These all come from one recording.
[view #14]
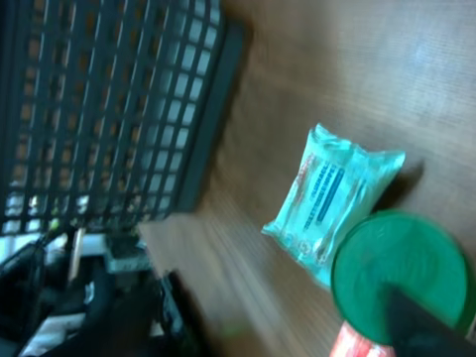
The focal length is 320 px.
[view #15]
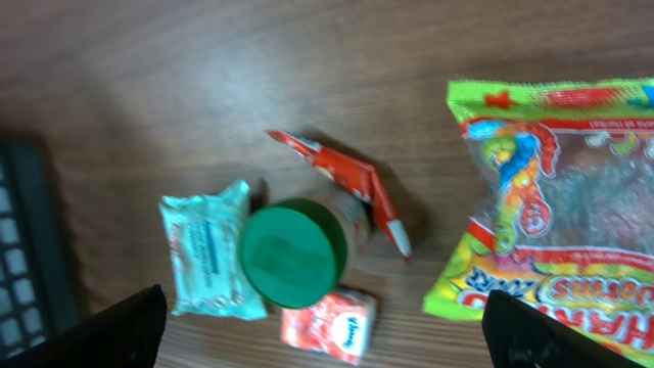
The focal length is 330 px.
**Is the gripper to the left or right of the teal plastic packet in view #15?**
Right.

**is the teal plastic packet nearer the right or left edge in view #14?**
Right.

